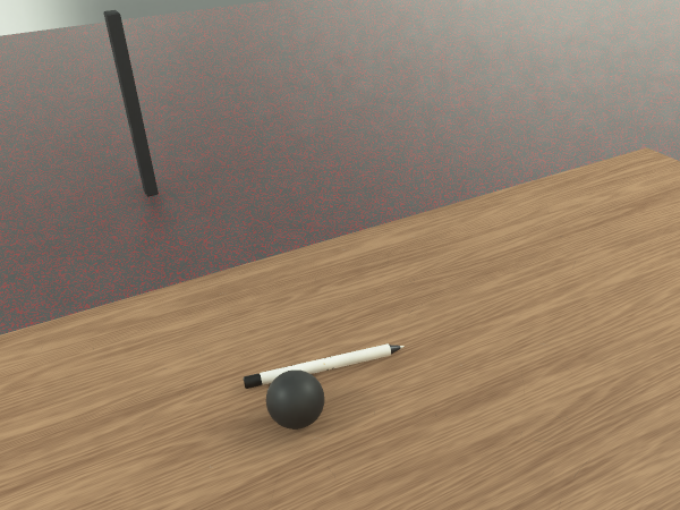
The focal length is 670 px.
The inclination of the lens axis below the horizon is 32 degrees.
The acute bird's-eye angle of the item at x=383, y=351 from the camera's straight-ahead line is 75 degrees.
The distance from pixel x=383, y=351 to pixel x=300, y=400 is 11 centimetres.
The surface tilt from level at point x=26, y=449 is 0 degrees.
